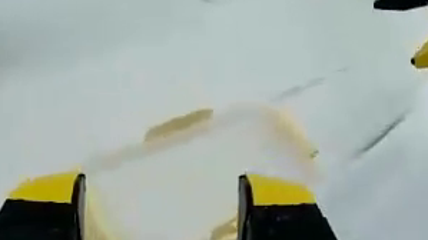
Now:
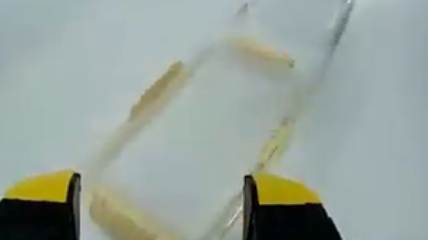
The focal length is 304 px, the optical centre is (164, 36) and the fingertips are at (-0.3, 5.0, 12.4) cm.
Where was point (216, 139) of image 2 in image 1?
[210, 188]
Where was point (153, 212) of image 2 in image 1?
[121, 223]
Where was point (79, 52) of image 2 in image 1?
[132, 70]
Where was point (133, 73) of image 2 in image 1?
[167, 105]
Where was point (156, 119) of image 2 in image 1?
[164, 152]
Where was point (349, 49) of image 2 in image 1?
[375, 161]
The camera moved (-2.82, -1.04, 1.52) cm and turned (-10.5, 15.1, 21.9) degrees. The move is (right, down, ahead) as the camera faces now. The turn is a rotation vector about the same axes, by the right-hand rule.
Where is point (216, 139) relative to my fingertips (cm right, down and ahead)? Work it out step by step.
Match in image 1: (210, 188)
Lens distortion: too large to triangulate
Estimated depth ~ 21.8 cm
Right of the camera ~ 4.0 cm
Down from the camera ~ 7.8 cm
From the fingertips = (right, down, depth) - fingertips = (4.0, 7.8, 21.8) - (-0.3, 5.0, 12.4) = (4.3, 2.8, 9.4) cm
Between the fingers? no
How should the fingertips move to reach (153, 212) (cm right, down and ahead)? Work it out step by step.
Match in image 1: (121, 223)
Lens distortion: too large to triangulate
Estimated depth ~ 18.1 cm
Right of the camera ~ -0.7 cm
Down from the camera ~ 12.0 cm
From the fingertips = (right, down, depth) - fingertips = (-0.7, 12.0, 18.1) - (-0.3, 5.0, 12.4) = (-0.4, 7.0, 5.7) cm
Between the fingers? no
